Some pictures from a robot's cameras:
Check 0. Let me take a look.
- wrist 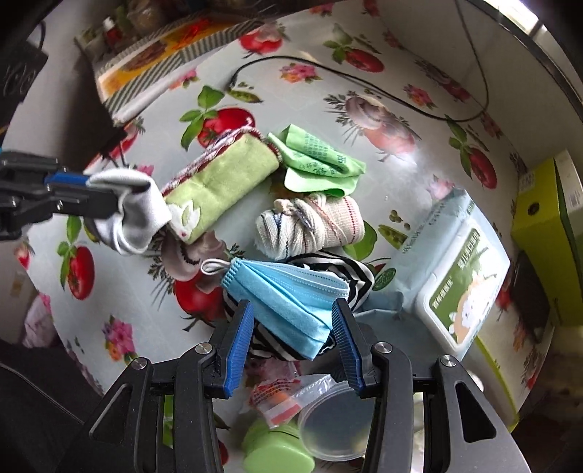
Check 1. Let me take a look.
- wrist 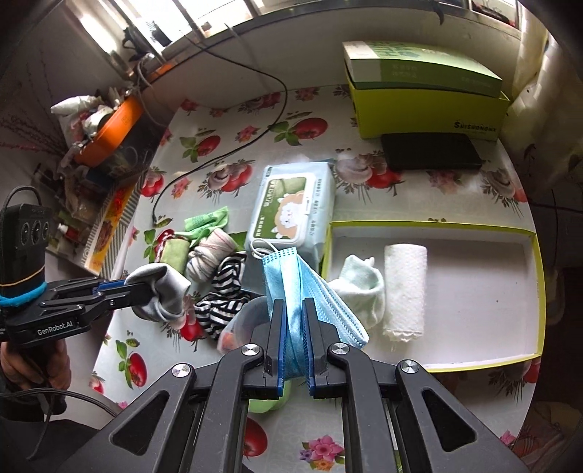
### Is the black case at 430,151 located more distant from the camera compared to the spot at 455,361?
Yes.

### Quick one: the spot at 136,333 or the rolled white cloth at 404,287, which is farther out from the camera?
spot at 136,333

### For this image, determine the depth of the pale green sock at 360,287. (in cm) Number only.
20

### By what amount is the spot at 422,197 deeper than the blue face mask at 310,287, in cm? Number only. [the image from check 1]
12

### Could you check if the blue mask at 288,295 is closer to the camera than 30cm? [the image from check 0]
Yes.

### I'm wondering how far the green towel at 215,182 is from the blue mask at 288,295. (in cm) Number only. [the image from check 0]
11

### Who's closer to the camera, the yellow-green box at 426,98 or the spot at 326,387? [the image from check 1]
spot at 326,387

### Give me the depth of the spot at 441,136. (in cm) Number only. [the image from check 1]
27

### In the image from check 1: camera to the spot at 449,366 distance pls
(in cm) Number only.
17

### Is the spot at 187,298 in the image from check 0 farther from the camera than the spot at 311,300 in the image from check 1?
Yes.

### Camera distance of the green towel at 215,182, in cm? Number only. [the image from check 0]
17

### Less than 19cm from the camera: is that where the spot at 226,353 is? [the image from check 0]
Yes.

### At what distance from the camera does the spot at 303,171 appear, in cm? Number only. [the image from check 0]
20

